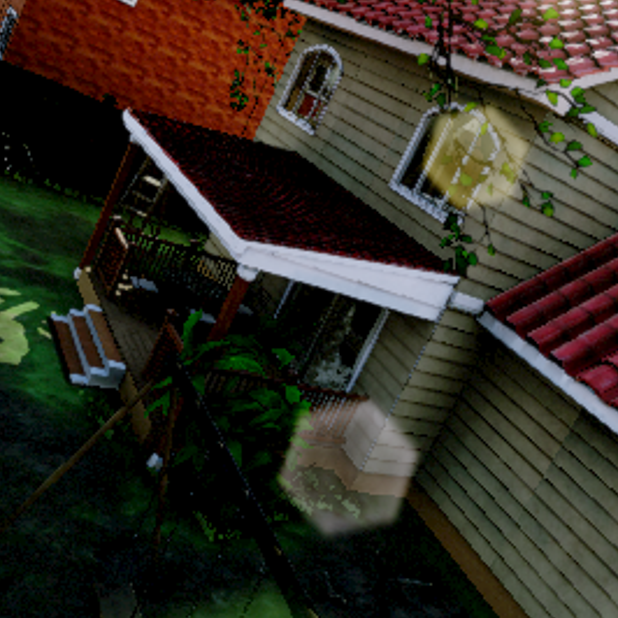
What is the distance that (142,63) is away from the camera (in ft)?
74.9

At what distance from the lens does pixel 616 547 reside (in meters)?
8.34

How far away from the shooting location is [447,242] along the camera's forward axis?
17.1 ft

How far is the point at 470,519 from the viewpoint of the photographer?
10.3 m

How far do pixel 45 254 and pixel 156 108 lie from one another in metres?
10.4

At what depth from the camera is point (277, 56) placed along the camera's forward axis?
24215 millimetres

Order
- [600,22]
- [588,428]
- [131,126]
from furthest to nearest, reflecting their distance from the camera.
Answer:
[131,126] → [600,22] → [588,428]

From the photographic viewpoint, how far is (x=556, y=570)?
8.96 m

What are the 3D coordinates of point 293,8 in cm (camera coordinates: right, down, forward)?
(-21, -618, 1525)

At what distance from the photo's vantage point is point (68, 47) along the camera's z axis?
864 inches

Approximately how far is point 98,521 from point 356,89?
28.3ft

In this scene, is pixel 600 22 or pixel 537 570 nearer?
pixel 537 570

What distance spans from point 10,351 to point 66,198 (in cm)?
829

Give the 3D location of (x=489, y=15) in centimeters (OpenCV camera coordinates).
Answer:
(302, -487, 1183)

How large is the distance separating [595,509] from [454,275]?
3.51 m

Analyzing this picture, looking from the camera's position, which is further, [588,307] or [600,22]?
[600,22]

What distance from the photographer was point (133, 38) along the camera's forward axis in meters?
22.4

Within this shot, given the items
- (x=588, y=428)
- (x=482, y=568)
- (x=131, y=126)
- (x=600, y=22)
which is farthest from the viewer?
(x=131, y=126)

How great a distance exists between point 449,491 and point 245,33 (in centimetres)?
1746

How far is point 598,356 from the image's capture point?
353 inches

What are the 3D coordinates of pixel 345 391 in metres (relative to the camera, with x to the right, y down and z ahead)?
(0.64, 1.25, 11.60)

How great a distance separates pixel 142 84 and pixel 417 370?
1610cm
